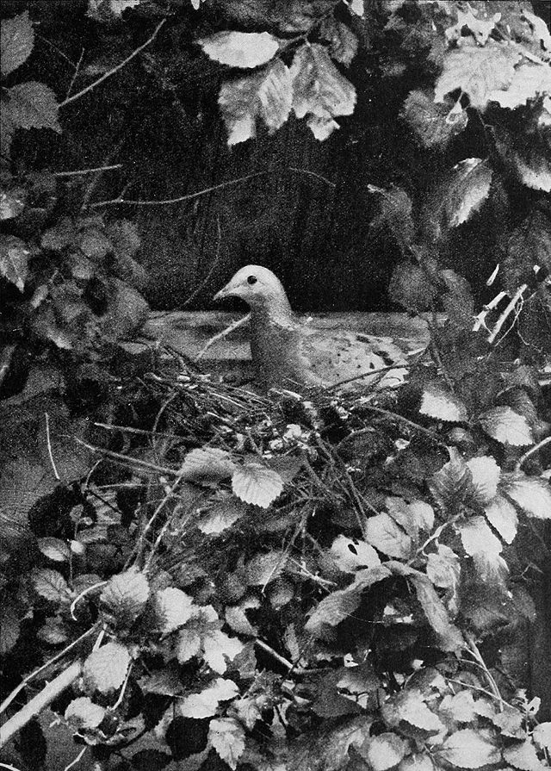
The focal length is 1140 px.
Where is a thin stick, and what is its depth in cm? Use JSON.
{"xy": [113, 70], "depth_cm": 109.8}
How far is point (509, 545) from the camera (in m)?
1.145
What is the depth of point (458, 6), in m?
1.076
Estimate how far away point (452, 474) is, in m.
1.043
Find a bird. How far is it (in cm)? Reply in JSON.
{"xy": [306, 344], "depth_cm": 121.0}
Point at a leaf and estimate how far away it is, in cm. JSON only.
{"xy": [319, 90], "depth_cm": 106.5}
